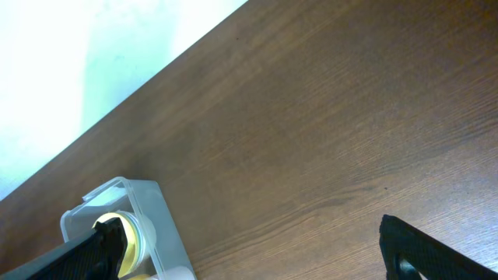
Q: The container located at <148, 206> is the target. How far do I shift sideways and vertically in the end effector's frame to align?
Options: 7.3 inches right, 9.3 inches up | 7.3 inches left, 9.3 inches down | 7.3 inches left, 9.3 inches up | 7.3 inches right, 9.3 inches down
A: 7.3 inches left, 9.3 inches down
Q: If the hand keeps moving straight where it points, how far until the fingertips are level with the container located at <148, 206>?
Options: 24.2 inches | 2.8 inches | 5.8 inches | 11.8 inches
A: 11.8 inches
